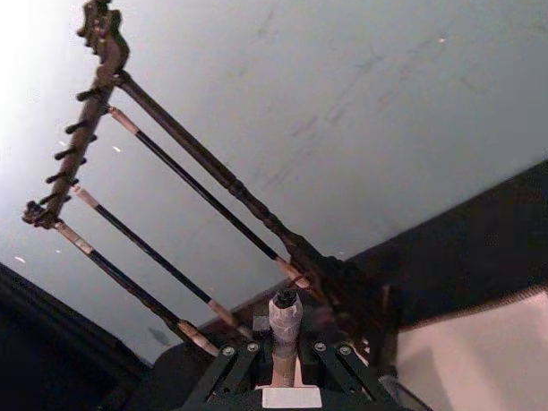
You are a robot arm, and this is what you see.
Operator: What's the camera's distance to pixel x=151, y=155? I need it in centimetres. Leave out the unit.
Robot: 52.7
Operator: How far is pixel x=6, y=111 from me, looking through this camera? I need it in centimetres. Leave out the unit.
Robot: 58.0
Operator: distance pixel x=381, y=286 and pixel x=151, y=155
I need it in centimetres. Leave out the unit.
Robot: 37.3
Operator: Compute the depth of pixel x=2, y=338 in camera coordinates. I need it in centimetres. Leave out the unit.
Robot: 90.4
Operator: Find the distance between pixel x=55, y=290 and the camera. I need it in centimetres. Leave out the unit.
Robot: 96.8
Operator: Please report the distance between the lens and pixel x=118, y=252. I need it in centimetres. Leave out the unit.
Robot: 73.0
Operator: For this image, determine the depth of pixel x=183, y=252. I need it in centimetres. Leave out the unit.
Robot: 64.9
